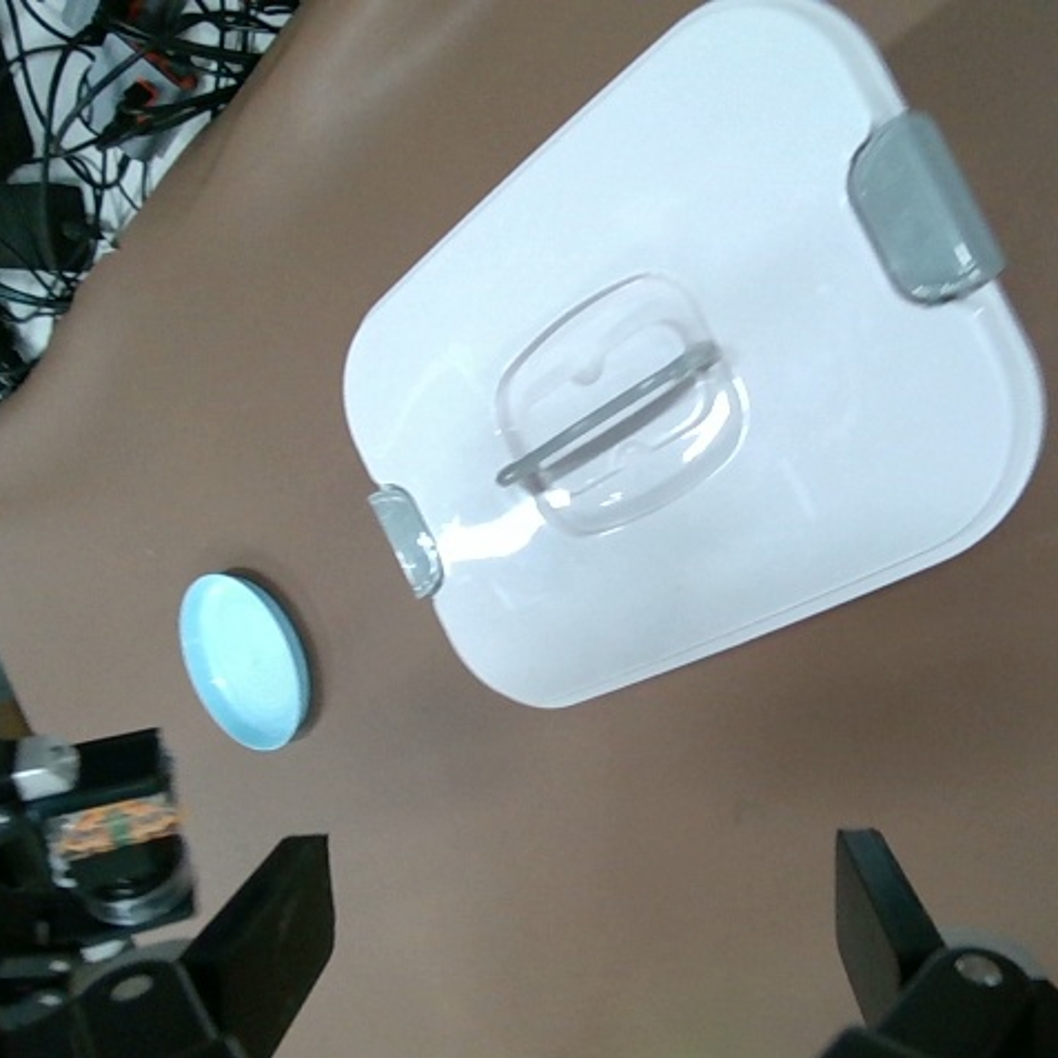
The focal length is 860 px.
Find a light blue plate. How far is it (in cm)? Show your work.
Pixel: (242, 648)
Opposite edges: (204, 578), (285, 741)
Size in the image = sqrt((285 - 204)^2 + (741 - 578)^2) = 182 px
Physical size ≈ 18.2 cm
Distance = focal length * physical size / size in the image = 860 * 18.2 / 182 = 86.0 cm
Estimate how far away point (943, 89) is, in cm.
43.1
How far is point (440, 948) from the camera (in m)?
0.822
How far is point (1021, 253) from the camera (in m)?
0.430
